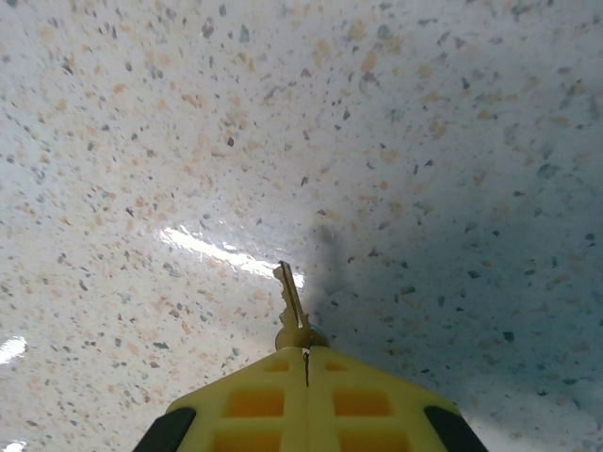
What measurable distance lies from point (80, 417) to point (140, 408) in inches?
1.28

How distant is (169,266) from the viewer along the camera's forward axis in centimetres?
11.2

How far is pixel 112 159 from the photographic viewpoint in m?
0.108

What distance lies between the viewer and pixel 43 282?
130mm

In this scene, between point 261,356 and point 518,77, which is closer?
point 518,77

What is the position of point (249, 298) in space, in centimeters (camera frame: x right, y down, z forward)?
(-1.6, 2.0, 10.7)

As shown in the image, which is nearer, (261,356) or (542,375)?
(542,375)

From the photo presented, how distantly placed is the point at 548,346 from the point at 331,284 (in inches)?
2.11

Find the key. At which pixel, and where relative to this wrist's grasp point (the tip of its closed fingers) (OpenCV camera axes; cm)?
(292, 306), offset (-0.4, -1.4, 0.8)

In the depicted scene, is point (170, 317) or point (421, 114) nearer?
point (421, 114)

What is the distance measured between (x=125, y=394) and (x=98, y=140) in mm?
90

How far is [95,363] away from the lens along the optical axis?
13.3cm

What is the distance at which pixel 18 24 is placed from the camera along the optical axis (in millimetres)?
105

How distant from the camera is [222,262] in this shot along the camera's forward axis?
0.106 meters

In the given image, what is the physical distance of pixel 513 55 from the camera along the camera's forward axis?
7.4cm

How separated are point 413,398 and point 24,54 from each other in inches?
5.38

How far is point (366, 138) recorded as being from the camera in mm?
86

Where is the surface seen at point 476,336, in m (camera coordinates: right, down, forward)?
(0.043, 0.026, 0.091)
